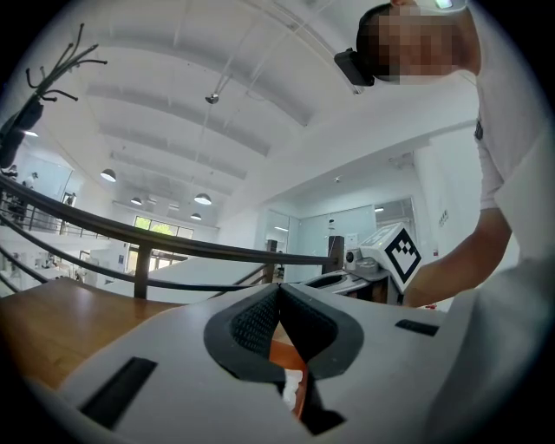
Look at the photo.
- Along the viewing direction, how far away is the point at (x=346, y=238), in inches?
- Around 145.5 inches.
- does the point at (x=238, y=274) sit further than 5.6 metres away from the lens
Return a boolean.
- False
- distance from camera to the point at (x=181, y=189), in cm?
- Around 614.3 centimetres.
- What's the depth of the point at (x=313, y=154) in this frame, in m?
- Around 2.372 metres.
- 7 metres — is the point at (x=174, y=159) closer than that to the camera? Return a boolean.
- True
